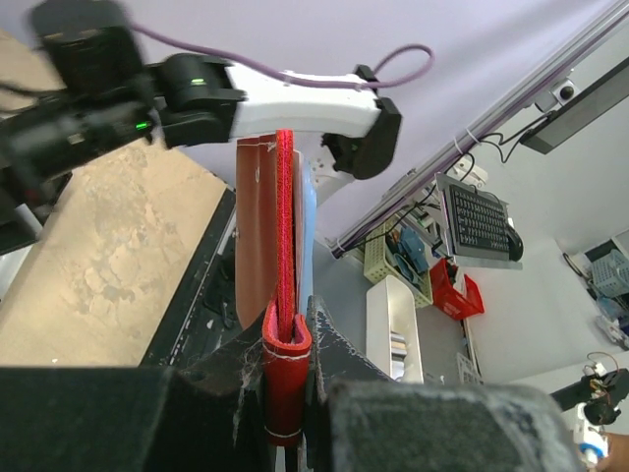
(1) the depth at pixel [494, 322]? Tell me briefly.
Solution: Roughly 117.1 inches.
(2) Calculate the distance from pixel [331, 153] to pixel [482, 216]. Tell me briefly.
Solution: Estimated: 19.3 inches.
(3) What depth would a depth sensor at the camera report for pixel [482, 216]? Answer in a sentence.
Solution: I'd estimate 34.3 inches.
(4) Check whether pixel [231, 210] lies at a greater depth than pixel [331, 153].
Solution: yes
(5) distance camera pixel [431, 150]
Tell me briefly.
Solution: Somewhere near 34.0 inches.
